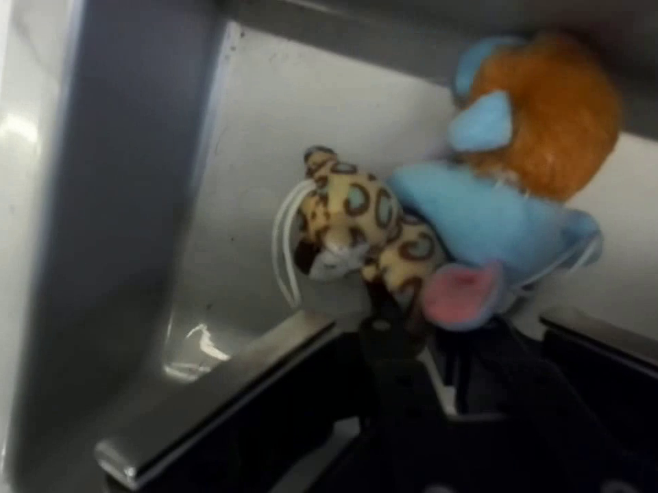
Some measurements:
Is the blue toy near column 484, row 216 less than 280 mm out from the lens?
yes

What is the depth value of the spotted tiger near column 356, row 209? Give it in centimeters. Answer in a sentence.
The spotted tiger near column 356, row 209 appears at a camera distance of 14.4 cm.

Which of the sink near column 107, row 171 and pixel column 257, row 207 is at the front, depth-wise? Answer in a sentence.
Between the sink near column 107, row 171 and pixel column 257, row 207, the lens is nearest to the sink near column 107, row 171.

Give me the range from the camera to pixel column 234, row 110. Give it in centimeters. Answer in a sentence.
Measured from the camera, pixel column 234, row 110 is 17.2 cm away.

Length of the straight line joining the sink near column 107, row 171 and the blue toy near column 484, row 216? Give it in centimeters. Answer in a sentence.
Taking depth into account, the sink near column 107, row 171 and the blue toy near column 484, row 216 are 10.0 cm apart.

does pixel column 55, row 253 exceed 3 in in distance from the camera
yes

